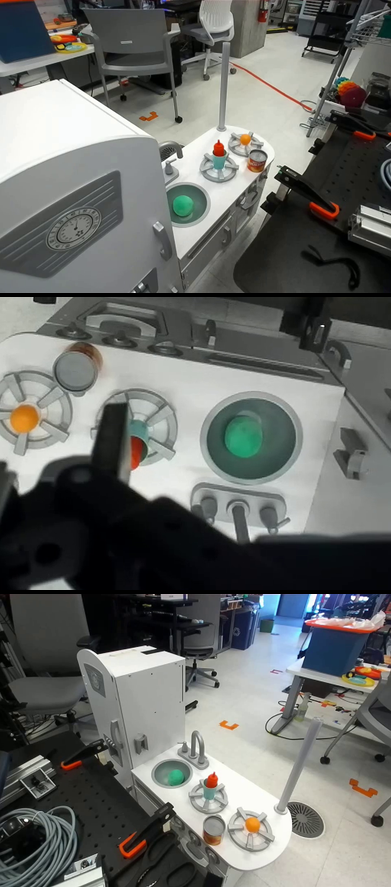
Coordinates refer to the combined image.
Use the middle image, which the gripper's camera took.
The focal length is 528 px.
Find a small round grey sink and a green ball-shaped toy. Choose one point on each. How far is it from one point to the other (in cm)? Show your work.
Small round grey sink: at (282, 443), depth ≈ 84.9 cm
Green ball-shaped toy: at (243, 437), depth ≈ 84.7 cm
Gap in the image plane ≈ 6.4 cm
Depth gap = 84.9 − 84.7 = 0.2 cm
Straight-line distance = √(gap in the image plane² + depth gap²) = √(6.4² + 0.2²) = 6.4 cm
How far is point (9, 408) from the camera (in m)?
0.892
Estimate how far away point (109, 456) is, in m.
0.126
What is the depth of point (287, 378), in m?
0.828
